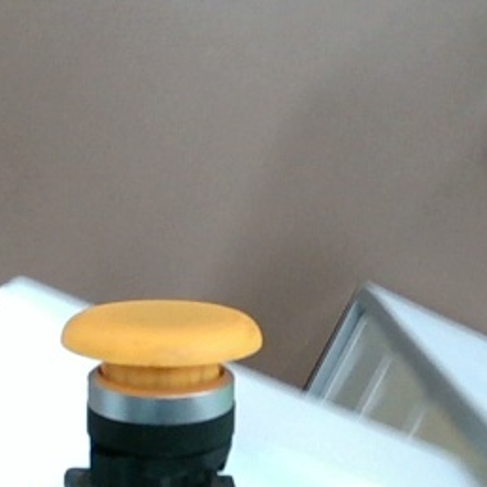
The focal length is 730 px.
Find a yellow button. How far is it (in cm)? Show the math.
Location: (161, 331)
Endpoints: (65, 346), (259, 346)
Apparent size = 259 − 65 = 194 px
Real size ≈ 3.7 cm
Distance = focal length × real size / apparent size = 730 × 3.7 / 194 = 13.9 cm
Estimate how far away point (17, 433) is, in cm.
24.9
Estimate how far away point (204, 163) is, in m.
0.444
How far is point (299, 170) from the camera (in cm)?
44.3
